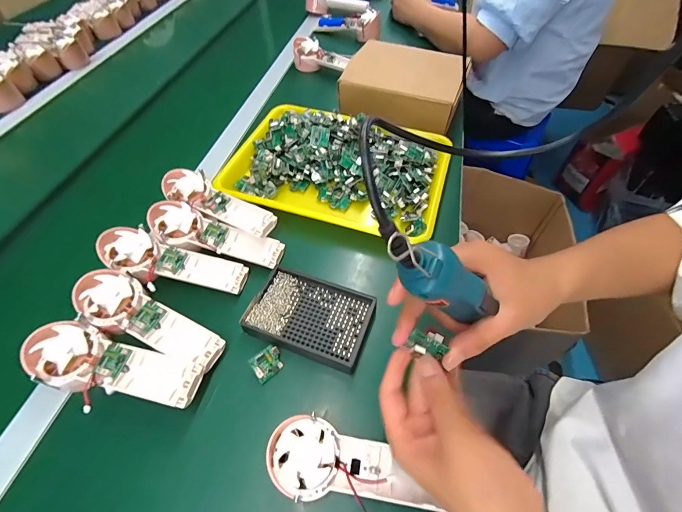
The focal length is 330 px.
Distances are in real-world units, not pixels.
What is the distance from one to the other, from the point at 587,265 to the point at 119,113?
109.9cm

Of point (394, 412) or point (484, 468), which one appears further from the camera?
point (394, 412)

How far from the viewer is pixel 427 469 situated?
23.2cm

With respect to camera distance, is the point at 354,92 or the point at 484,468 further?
the point at 354,92

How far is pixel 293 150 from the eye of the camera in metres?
0.522

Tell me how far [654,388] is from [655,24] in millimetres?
1315

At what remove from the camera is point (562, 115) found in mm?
1371

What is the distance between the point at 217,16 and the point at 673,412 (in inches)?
60.65

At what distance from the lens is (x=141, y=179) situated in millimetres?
1056

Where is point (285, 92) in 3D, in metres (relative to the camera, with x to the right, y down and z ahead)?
(-0.128, -0.376, 0.771)

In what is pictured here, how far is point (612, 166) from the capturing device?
1.321m

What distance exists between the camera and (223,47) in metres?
1.293

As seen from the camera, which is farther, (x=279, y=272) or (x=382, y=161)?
(x=382, y=161)

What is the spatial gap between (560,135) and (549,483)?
60.91 inches

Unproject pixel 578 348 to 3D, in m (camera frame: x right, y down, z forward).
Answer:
(0.584, 0.228, 0.824)

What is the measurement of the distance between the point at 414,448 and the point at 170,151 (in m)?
1.219

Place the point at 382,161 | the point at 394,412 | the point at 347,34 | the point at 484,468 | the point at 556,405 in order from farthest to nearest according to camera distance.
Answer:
the point at 347,34 → the point at 382,161 → the point at 556,405 → the point at 394,412 → the point at 484,468

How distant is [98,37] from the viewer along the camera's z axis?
830 mm

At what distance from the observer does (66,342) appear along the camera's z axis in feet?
1.128

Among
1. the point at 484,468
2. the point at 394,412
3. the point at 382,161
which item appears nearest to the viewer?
the point at 484,468

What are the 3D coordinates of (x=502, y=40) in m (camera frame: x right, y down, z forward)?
(0.347, -0.464, 0.720)

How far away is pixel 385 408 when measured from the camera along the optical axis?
271 mm

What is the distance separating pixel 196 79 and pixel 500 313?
1.347 m
